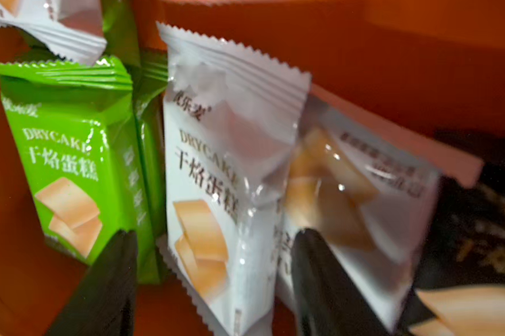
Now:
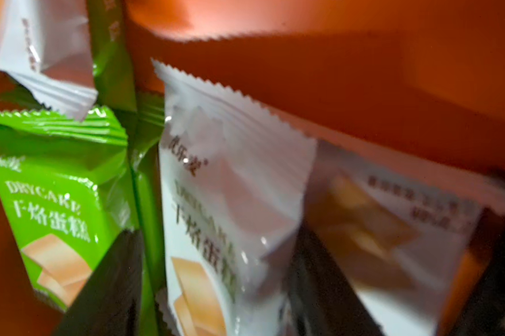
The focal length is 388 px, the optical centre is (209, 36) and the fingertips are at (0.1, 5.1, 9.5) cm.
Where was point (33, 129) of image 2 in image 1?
[47, 80]
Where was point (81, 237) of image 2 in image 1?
[90, 177]
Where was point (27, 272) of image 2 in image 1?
[39, 218]
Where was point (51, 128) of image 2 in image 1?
[64, 77]
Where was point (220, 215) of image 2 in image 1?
[224, 151]
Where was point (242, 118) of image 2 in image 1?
[243, 66]
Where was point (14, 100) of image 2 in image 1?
[31, 54]
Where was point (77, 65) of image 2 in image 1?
[89, 18]
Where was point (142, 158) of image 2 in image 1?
[145, 108]
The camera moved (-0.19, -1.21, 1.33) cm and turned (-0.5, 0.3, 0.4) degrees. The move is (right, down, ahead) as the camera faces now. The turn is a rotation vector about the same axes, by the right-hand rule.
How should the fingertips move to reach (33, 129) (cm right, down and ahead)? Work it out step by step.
In image 1: (47, 80)
Lens distortion: small
Without the rotation = (47, 80) rotated by (0.5, -0.3, -0.4) degrees = (45, 78)
Disparity in y = 78 - 129 = -51 px
Pixels from centre = 78 - 36 = 42 px
Depth = (focal length × move down - pixels from centre × move ahead) / disparity = (388 × (-1.21) - 42 × 1.33) / (-51) = (-469.48 - 55.86) / (-51) = -525.34 / (-51) = 10.3 cm
Right of the camera ≈ -4.7 cm
Down from the camera ≈ 2.3 cm
From the fingertips = (right, down, depth) - fingertips = (-4.7, 2.3, 10.3) - (0.1, 5.1, 9.5) = (-4.8, -2.8, 0.8) cm
Between the fingers? no
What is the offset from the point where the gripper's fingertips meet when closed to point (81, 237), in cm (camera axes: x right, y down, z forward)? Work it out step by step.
In image 1: (90, 177)
Lens distortion: small
Without the rotation = (90, 177) rotated by (0.5, -0.3, -0.4) degrees = (89, 174)
Disparity in y = 174 - 237 = -63 px
Pixels from centre = 174 - 36 = 138 px
Depth = (focal length × move down - pixels from centre × move ahead) / disparity = (388 × (-1.21) - 138 × 1.33) / (-63) = (-469.48 - 183.54) / (-63) = -653.02 / (-63) = 10.4 cm
Right of the camera ≈ -3.4 cm
Down from the camera ≈ 5.0 cm
From the fingertips = (right, down, depth) - fingertips = (-3.4, 5.0, 10.4) - (0.1, 5.1, 9.5) = (-3.5, -0.1, 0.9) cm
Between the fingers? maybe
